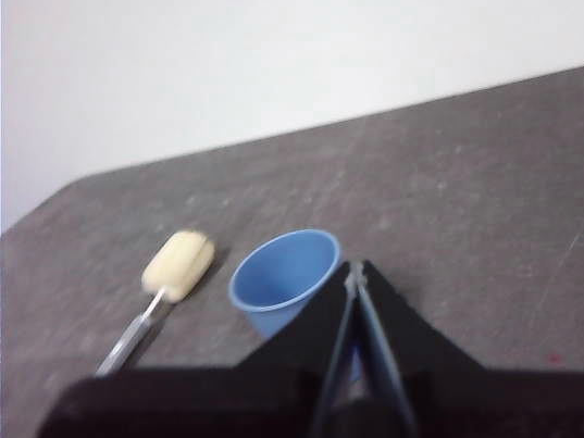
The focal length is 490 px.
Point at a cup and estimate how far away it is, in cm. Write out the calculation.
Position in the image: (284, 274)
Edges: (245, 312), (325, 231)
Size in the image = √((325 - 245)² + (312 - 231)²) = 114 px
Actual size ≈ 8.3 cm
Depth = focal length × actual size / size in the image = 490 × 8.3 / 114 = 35.7 cm
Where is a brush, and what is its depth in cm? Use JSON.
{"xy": [164, 288], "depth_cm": 53.0}
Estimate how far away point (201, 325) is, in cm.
49.5
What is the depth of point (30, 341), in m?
0.566
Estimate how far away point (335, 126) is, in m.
0.831
